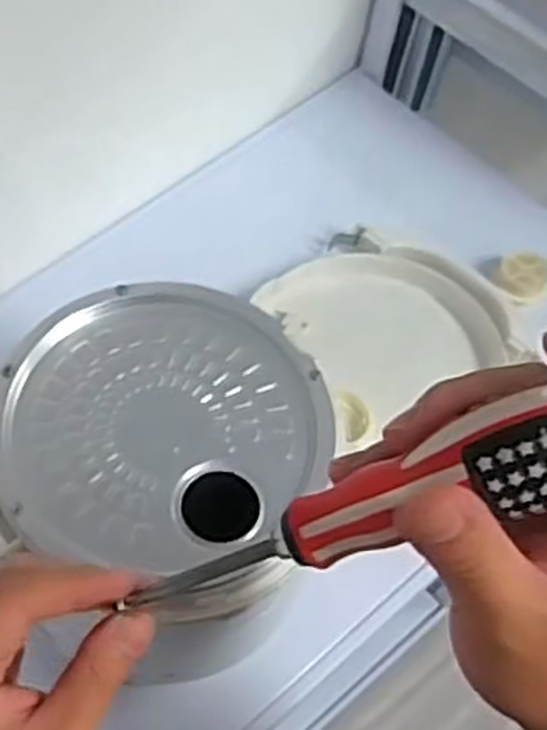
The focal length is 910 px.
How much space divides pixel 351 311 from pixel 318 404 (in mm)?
296

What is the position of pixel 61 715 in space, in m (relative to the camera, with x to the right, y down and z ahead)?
(-0.079, 0.131, 0.322)

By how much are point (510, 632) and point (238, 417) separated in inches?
10.19

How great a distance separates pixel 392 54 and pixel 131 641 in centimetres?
76.6

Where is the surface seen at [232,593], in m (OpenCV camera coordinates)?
(-0.022, 0.119, 0.463)

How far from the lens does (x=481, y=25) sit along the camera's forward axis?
0.937m

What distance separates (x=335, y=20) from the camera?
88.8 centimetres

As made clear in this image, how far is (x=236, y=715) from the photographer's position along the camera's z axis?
594mm

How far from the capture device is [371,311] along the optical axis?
798mm

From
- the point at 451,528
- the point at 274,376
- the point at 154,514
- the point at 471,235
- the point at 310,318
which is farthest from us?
the point at 471,235

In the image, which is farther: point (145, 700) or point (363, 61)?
point (363, 61)

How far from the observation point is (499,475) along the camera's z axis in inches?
10.53

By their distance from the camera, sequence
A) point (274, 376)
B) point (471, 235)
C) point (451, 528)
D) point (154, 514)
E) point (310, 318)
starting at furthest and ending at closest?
point (471, 235), point (310, 318), point (274, 376), point (154, 514), point (451, 528)

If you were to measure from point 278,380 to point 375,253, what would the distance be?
30.8 cm

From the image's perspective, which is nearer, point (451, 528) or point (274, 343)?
point (451, 528)

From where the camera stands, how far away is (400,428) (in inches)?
11.75

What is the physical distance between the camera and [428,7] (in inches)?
36.69

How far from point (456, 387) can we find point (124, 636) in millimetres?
151

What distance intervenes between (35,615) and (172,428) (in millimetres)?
193

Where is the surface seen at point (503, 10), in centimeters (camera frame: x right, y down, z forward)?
(21.0, -33.0, 92.4)

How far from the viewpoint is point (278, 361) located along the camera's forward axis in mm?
527

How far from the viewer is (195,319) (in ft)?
1.760
